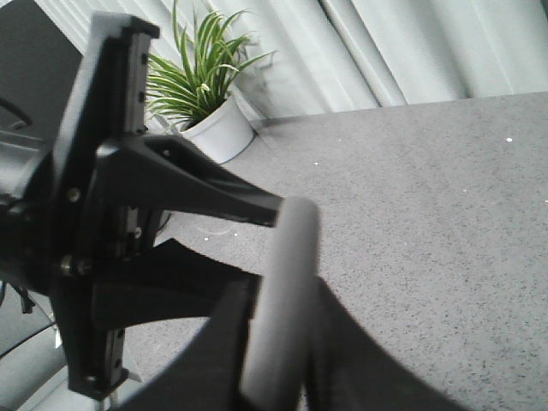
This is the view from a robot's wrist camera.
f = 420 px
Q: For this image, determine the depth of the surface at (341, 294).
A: Roughly 49.2 cm.
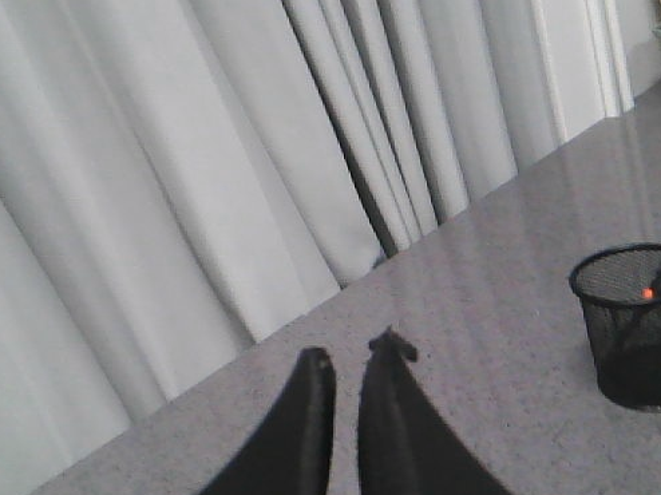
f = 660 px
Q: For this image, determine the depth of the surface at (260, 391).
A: Roughly 66.5 cm.
